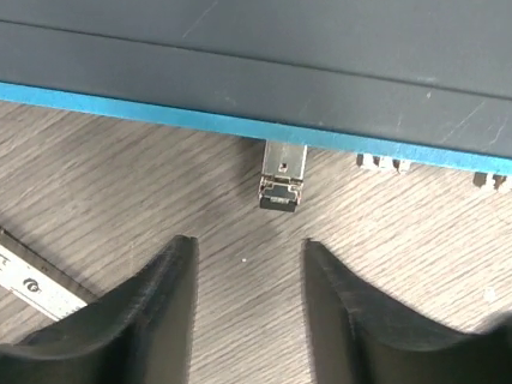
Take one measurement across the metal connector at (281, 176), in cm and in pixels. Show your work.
Actual size ≈ 1.5 cm
Edge pixels: (261, 174), (303, 179)
Size in pixels = √((303 − 261)² + (179 − 174)²) = 42 px
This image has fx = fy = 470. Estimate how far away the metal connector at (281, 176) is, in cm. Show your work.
Depth = focal length × actual size / size in pixels = 470 × 1.5 / 42 = 16.8 cm
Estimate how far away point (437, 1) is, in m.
0.122
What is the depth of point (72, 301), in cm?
17.1
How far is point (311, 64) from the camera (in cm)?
12.4
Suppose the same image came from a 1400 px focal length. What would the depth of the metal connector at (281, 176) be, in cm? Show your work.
Depth = focal length × actual size / size in pixels = 1400 × 1.5 / 42 = 50.0 cm
